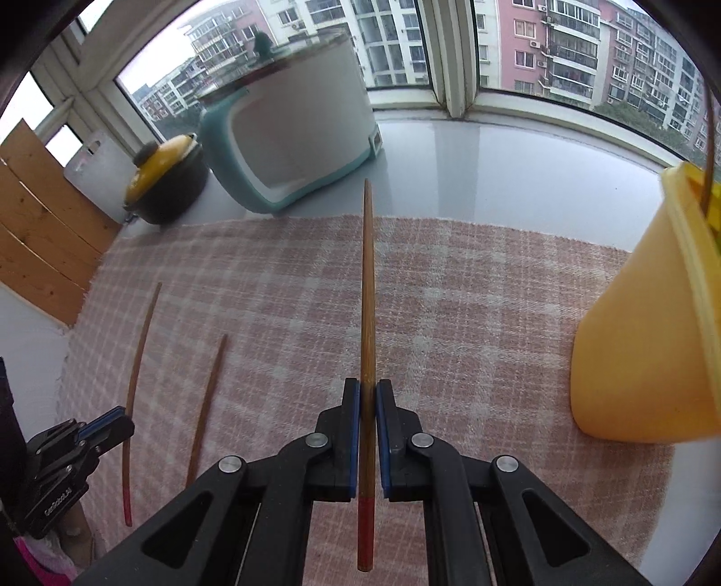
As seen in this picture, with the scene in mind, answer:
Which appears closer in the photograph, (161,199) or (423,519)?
(423,519)

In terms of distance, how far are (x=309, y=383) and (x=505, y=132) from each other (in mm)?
359

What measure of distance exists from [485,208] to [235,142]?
0.220m

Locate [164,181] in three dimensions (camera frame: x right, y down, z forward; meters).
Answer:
(-0.279, -0.185, 0.283)

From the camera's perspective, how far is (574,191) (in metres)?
0.204

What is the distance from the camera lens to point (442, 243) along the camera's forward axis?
0.210 metres

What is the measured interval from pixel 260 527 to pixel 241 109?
24.9cm

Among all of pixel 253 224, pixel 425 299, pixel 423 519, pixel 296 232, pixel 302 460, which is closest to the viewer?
pixel 302 460

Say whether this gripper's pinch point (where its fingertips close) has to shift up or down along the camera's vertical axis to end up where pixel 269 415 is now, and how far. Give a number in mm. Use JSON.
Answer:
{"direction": "down", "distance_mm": 38}

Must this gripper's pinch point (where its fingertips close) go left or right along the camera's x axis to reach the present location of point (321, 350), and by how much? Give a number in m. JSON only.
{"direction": "left", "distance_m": 0.031}

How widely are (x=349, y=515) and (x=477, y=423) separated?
0.334ft

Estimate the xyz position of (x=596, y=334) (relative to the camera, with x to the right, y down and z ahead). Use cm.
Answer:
(13.4, 1.2, 11.6)

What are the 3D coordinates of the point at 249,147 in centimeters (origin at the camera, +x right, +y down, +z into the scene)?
(-9.5, -14.0, 19.0)

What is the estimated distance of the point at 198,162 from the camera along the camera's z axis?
0.323m

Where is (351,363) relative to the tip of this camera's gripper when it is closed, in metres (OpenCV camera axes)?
(-0.009, -0.003, 0.060)

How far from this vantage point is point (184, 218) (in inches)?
13.34

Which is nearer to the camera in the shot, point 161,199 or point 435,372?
point 435,372

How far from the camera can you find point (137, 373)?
241 mm

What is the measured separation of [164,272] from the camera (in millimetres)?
294

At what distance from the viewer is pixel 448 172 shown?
9.67 inches

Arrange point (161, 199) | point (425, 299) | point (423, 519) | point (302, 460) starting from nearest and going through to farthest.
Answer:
1. point (302, 460)
2. point (423, 519)
3. point (425, 299)
4. point (161, 199)

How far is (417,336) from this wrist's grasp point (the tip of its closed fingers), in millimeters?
70

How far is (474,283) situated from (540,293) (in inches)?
2.07

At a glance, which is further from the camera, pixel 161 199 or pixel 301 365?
pixel 161 199

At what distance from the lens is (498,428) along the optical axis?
0.149 metres

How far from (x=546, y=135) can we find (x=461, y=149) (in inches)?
5.52

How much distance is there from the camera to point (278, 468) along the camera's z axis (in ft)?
0.214
